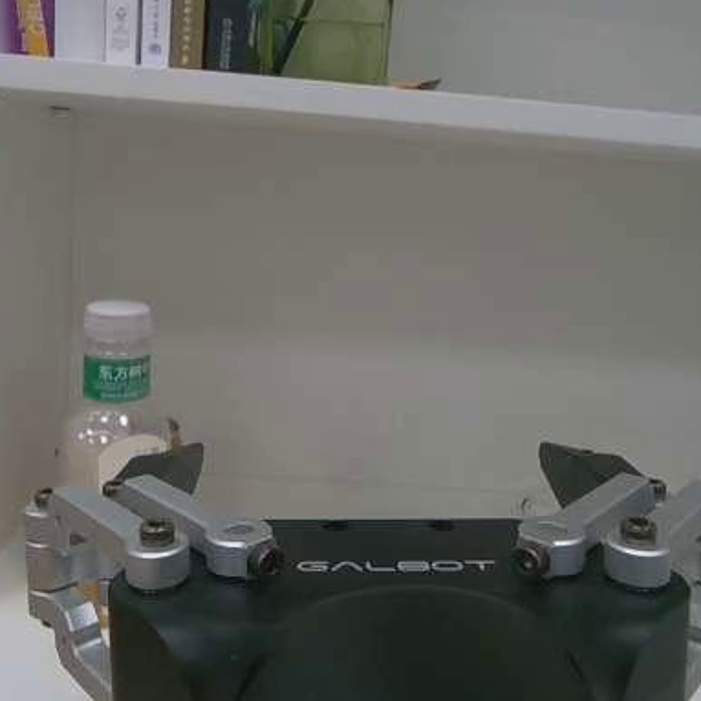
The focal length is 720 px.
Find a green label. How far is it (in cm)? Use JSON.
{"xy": [110, 377], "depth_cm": 43.9}
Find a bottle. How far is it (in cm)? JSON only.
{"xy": [330, 6], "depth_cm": 49.9}
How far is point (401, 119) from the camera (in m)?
0.406
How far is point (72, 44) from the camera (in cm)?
44.2
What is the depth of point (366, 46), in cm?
50.6
